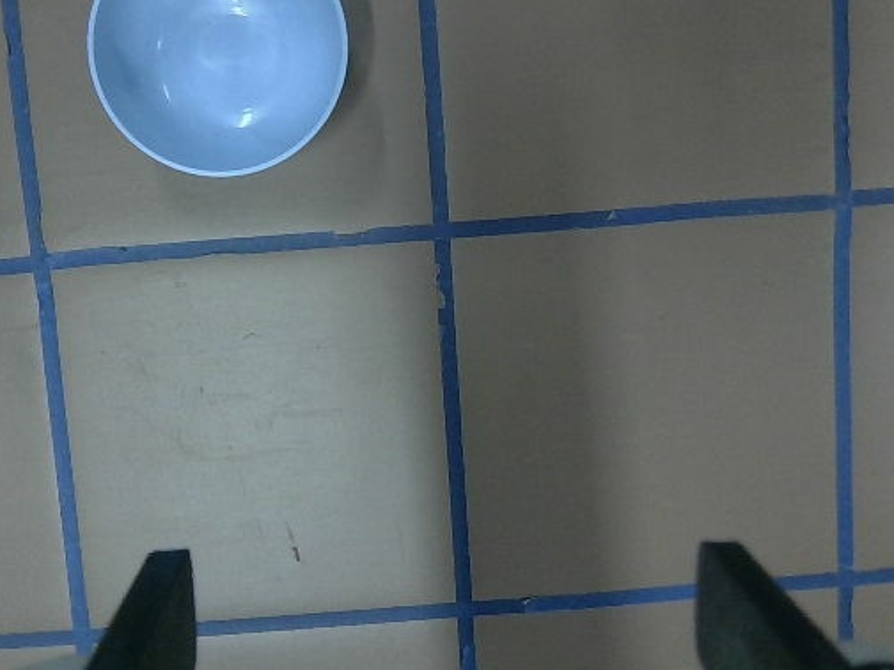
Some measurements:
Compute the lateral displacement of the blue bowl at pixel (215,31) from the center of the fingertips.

106 mm left to line up with the blue bowl at pixel (215,31).

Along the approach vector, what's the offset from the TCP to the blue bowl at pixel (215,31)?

About 329 mm, forward only.

